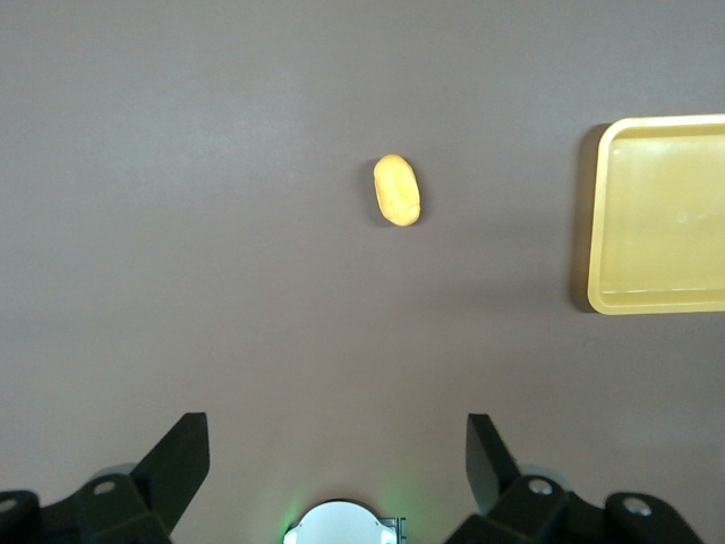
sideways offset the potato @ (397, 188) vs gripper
0.048 meters to the right

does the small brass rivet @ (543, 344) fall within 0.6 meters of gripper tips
Not visible

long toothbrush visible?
No

